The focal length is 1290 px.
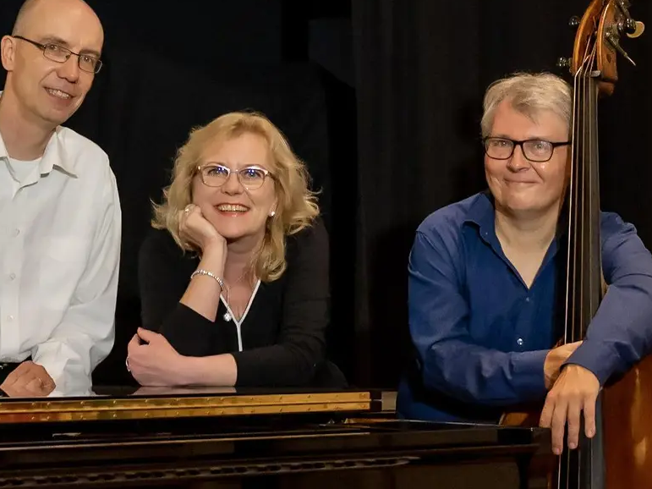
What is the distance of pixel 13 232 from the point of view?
290 cm

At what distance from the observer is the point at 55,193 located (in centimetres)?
294

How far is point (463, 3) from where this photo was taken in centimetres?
351

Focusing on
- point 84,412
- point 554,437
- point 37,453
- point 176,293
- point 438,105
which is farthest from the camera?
point 438,105

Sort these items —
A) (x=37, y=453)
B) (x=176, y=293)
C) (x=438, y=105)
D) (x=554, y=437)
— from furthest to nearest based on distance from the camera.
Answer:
(x=438, y=105)
(x=176, y=293)
(x=554, y=437)
(x=37, y=453)

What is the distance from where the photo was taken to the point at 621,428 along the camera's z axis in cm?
230

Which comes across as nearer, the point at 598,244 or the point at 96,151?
the point at 598,244

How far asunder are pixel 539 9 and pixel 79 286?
1.55 meters

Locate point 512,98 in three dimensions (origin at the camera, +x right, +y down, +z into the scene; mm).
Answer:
(365, -285, 2541)

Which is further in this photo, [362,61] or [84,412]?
[362,61]

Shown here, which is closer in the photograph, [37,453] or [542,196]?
[37,453]

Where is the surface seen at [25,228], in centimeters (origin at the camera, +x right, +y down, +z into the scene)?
(-69, -4, 291)

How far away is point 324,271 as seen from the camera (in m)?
2.86

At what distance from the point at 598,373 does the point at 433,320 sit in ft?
1.29

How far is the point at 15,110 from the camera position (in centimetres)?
285

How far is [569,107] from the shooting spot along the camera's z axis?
8.37 ft

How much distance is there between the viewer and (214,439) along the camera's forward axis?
1.72 metres

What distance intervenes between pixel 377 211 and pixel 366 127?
0.22 meters

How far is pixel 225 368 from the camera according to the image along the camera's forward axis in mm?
2506

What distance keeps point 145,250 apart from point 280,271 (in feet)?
1.05

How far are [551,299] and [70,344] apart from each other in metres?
1.04

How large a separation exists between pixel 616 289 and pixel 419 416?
492 mm

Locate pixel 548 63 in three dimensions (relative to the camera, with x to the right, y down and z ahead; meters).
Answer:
(0.61, -0.50, 3.58)
